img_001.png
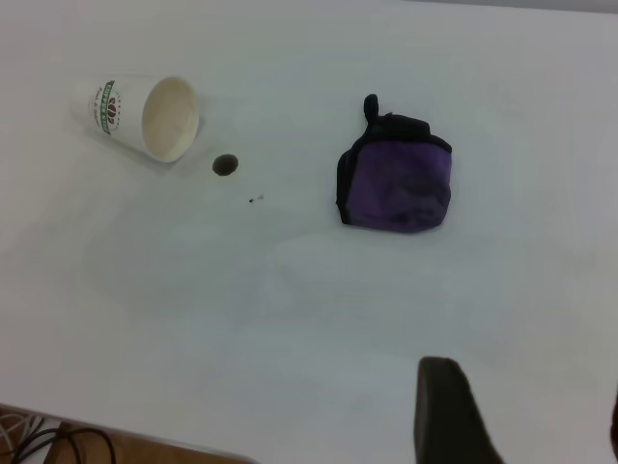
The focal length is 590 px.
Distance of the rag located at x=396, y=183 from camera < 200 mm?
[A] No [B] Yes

A

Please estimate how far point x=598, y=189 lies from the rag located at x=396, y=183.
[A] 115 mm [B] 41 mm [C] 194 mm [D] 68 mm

C

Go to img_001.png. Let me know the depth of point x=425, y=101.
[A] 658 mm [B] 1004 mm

A

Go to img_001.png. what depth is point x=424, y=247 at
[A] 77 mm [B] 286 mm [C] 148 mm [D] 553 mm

D

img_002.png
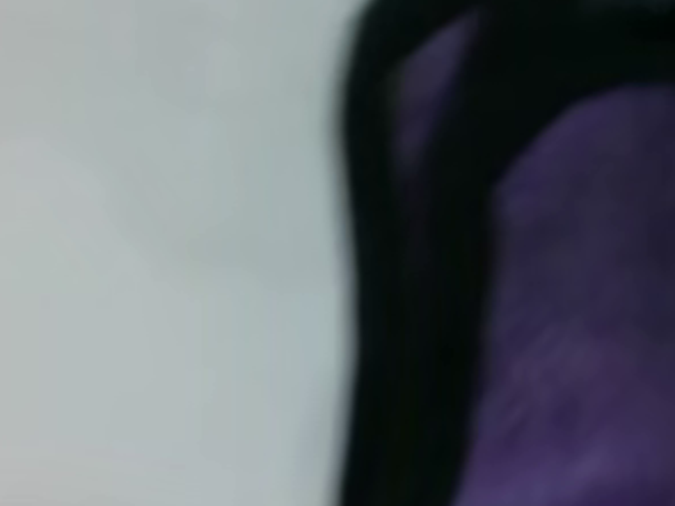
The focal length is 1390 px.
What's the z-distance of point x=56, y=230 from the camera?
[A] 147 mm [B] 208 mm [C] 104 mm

B

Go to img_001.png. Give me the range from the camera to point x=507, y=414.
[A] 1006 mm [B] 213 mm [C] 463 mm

C

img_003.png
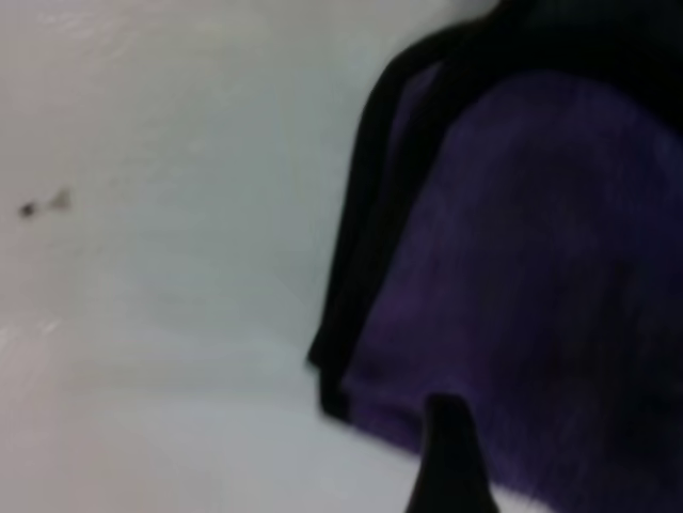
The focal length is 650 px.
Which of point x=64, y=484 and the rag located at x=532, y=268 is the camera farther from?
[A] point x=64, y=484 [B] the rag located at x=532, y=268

A

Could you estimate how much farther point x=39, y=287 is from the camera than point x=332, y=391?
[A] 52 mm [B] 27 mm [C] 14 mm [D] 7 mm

B

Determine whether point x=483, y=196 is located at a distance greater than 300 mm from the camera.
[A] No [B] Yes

A

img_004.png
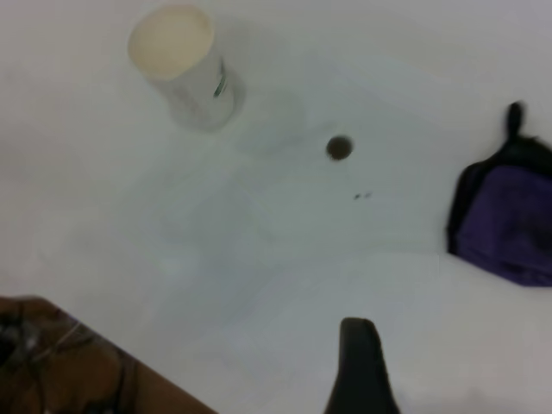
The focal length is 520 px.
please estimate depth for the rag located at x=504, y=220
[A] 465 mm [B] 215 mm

A

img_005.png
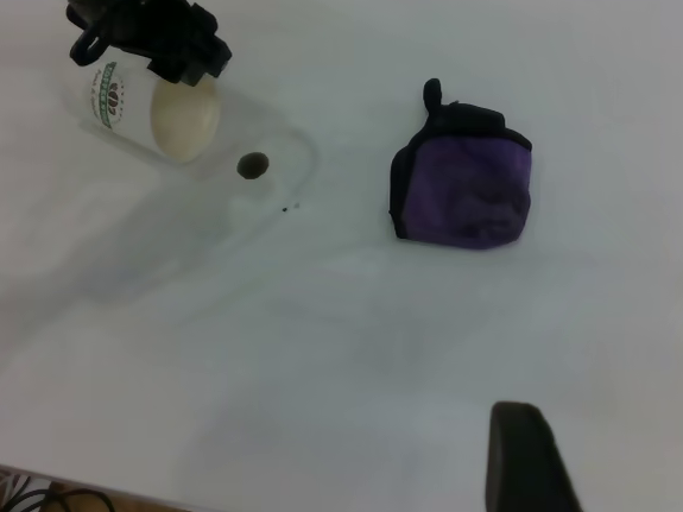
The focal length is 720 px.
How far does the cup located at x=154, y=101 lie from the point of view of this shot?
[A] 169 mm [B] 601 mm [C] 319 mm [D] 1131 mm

B

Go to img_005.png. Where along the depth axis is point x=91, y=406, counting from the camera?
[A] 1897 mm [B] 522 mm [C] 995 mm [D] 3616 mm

B

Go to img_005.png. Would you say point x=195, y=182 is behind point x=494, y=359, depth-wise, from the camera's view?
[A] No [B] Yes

B

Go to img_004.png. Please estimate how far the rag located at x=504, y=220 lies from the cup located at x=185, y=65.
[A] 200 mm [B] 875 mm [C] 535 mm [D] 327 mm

D

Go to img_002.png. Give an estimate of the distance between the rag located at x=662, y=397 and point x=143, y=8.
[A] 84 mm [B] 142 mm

A

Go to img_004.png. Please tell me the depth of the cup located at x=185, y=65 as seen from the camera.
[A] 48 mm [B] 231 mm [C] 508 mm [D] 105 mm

C

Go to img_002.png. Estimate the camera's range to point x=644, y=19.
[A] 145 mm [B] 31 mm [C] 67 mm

A

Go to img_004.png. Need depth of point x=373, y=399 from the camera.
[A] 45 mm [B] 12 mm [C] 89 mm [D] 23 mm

C

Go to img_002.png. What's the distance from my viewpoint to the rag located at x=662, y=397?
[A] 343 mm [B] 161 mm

B

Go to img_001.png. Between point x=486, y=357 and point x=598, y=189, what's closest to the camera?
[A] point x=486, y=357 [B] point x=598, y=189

A

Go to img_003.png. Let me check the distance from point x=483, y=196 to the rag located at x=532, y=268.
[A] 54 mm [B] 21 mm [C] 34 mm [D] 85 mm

B

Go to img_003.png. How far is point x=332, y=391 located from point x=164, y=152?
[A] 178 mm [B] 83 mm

B

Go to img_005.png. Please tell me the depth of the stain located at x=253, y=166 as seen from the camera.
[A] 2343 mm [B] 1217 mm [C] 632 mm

C

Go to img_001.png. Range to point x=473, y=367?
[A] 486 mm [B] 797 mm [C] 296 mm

A

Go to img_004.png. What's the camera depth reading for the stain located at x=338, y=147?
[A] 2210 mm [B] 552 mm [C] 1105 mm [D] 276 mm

B

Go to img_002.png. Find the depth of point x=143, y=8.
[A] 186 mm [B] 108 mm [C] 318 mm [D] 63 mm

A

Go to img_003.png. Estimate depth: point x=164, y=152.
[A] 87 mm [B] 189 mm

B

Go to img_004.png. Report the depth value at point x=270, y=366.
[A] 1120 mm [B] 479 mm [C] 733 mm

B

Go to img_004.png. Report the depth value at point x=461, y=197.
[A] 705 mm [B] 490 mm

B

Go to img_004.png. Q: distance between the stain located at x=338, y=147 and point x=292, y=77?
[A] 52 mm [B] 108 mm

B

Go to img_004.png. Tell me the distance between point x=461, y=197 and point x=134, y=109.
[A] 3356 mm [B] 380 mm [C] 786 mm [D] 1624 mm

B

